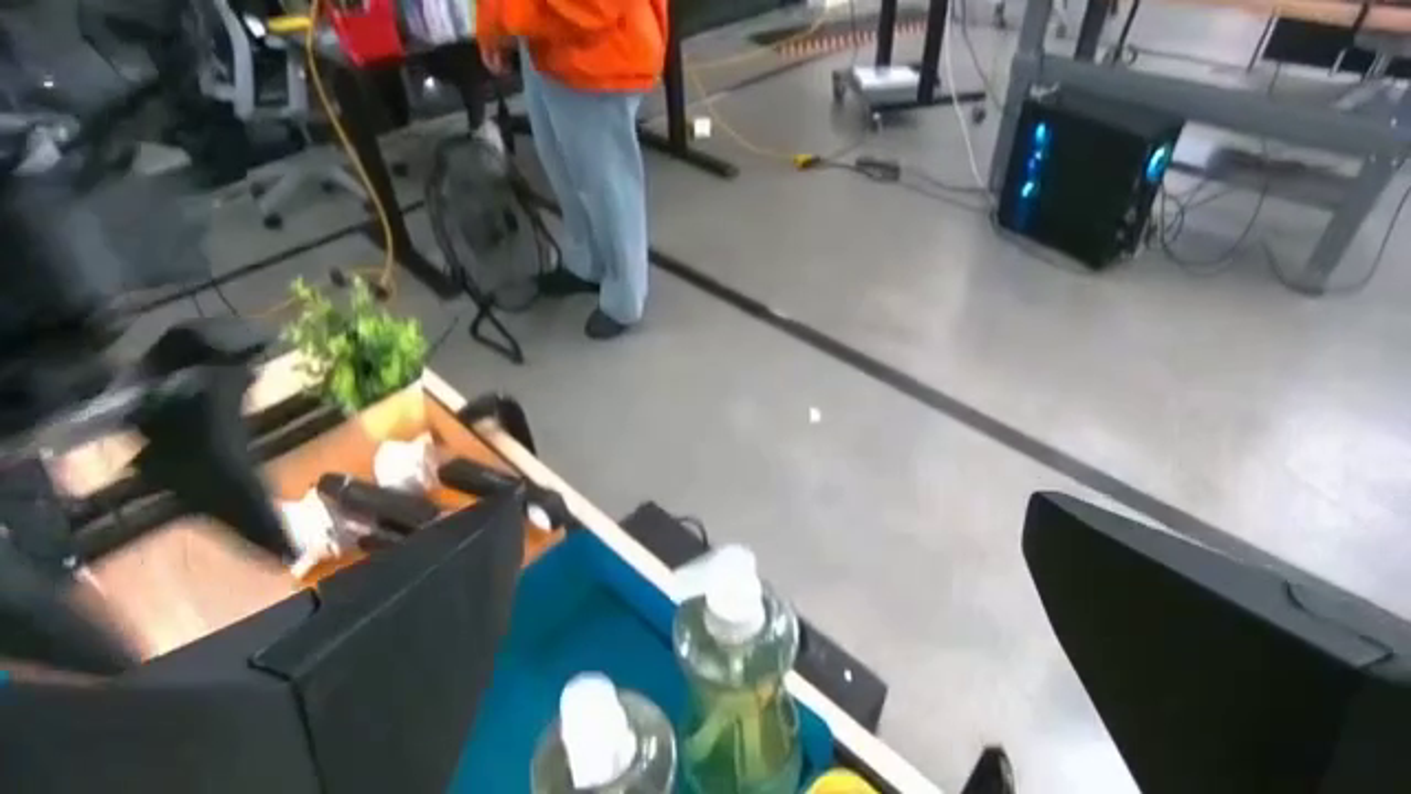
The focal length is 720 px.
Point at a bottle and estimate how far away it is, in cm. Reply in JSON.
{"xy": [605, 753], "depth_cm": 27.5}
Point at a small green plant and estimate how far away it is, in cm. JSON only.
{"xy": [360, 345], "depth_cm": 66.0}
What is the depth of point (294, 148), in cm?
331.6
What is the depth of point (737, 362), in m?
2.219
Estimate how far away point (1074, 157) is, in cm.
245.1
